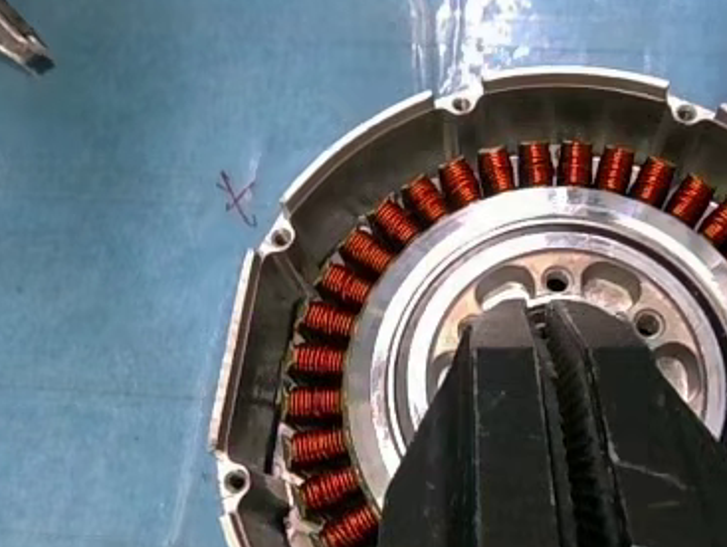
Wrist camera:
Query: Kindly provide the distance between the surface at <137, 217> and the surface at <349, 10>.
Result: About 6.3 centimeters
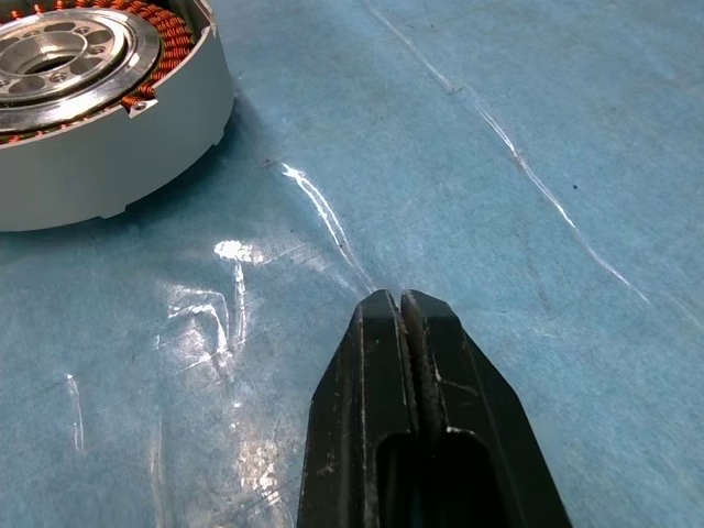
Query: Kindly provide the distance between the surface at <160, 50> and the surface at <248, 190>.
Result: About 4.8 centimeters
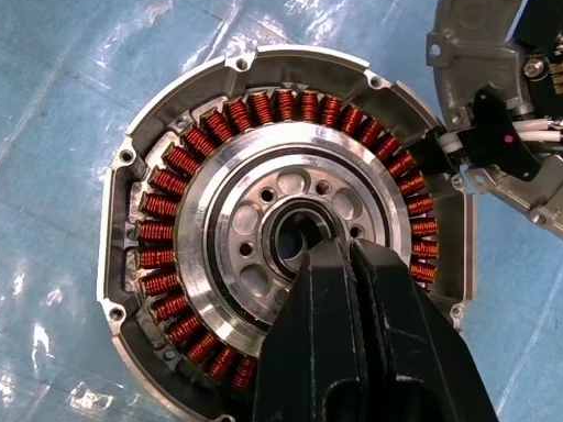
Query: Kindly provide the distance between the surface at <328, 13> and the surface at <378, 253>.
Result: About 9.1 centimeters
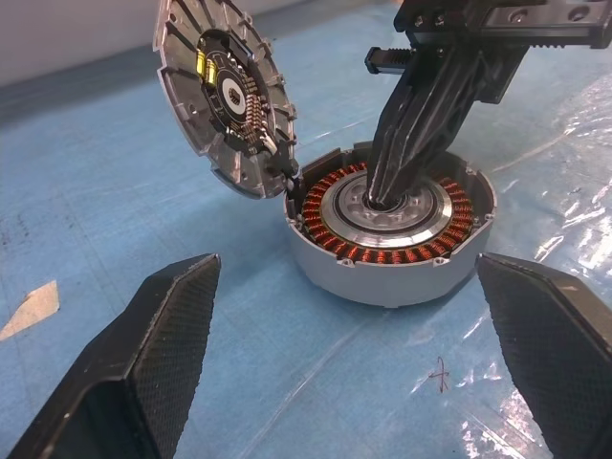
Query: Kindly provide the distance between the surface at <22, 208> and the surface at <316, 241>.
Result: About 22.5 centimeters
